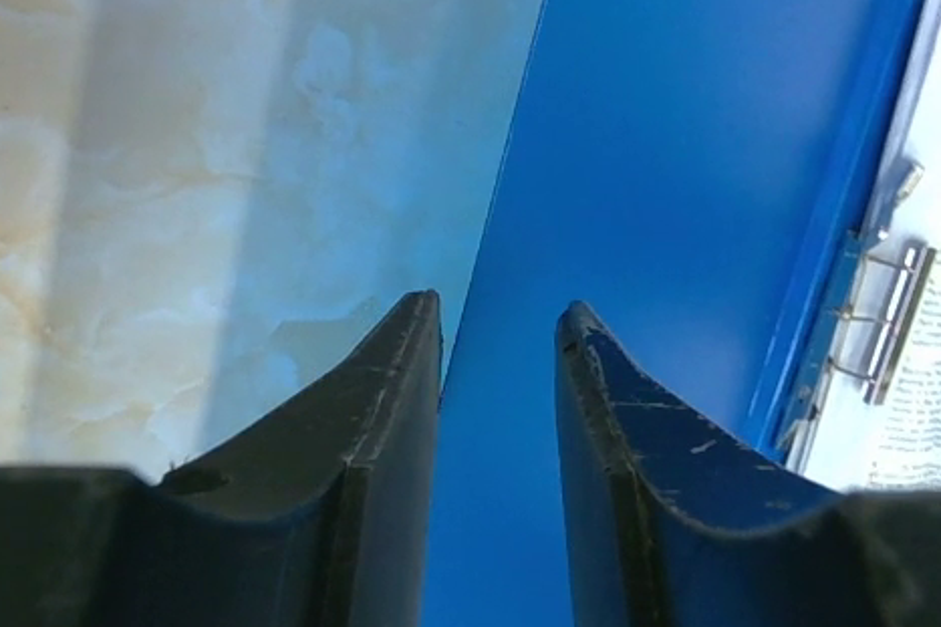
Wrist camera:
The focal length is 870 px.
how far is the metal spine clip in front of gripper along the direction its pointing -> around 4.2 inches
Sideways, where's the metal spine clip compared to the fingertips? -> right 6.3 inches
